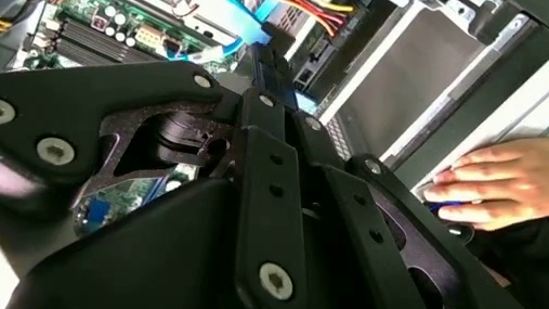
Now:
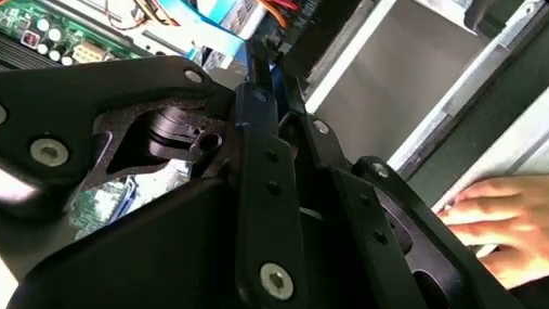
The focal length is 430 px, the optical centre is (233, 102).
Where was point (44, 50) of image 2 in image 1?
[111, 32]
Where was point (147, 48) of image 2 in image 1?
[196, 28]
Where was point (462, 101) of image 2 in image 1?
[463, 89]
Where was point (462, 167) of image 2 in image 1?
[461, 137]
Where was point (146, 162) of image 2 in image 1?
on the gripper
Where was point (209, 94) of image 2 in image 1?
moved
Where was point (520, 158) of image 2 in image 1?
[515, 120]
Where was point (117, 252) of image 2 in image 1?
on the gripper
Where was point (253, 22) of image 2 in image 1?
[306, 28]
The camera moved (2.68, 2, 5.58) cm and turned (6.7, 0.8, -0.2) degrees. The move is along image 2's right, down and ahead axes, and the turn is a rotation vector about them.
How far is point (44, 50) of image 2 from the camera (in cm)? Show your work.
Match in image 1: (111, 32)
Lens distortion: small
Corrected for the turn = (111, 32) rotated by (-6.7, -0.8, 0.2) degrees = (106, 82)
Disparity in x = 106 − 44 = 62 px
Pixels from centre = 106 − 233 = -127 px
Depth = (focal length × move right − pixels from centre × move ahead) / disparity = (430 × 2.68 − (-127) × 5.58) / 62 = (1152.4 − (-708.66)) / 62 = 1861.06 / 62 = 30.0 cm
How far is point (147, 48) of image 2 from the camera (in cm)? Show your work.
Match in image 1: (196, 28)
Lens distortion: small
Corrected for the turn = (196, 28) rotated by (-6.7, -0.8, 0.2) degrees = (191, 79)
Disparity in x = 191 − 147 = 44 px
Pixels from centre = 191 − 233 = -42 px
Depth = (focal length × move right − pixels from centre × move ahead) / disparity = (430 × 2.68 − (-42) × 5.58) / 44 = (1152.4 − (-234.36)) / 44 = 1386.76 / 44 = 31.5 cm
